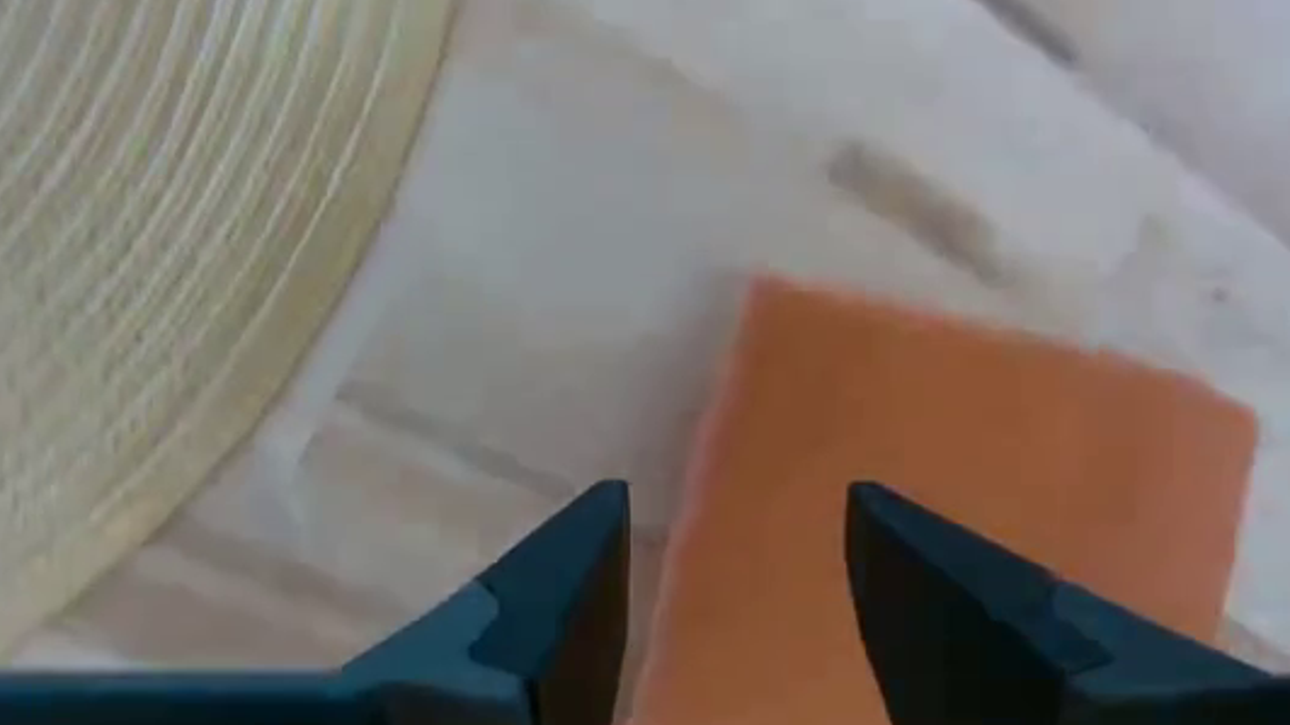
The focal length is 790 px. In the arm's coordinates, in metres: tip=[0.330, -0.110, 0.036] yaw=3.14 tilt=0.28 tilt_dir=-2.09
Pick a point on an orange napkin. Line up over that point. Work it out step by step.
Orange napkin: pixel (961, 500)
Where the gripper would land: (703, 466)
Offset right in the picture ≈ 0.052 m
Offset up in the picture ≈ -0.009 m
Picture right, in the arm's axes = (cos(yaw), sin(yaw)) = (cos(3.14), sin(3.14)) = (-1.000, 0.002)
Picture up, in the arm's axes = (-sin(yaw), cos(yaw)) = (-0.002, -1.000)
Move = offset right × picture right + offset up × picture up = 0.052 × (-1.000, 0.002) + (-0.009) × (-0.002, -1.000) = (-0.052, 0.009) m
Goal = tip + move = (0.330, -0.110) + (-0.052, 0.009) = (0.278, -0.101) m
Distance to move = √((-0.052)² + 0.009²) = 0.053 m
Lined up to begin with (within 0.02 m)? 0.053 ≥ 0.02, so no
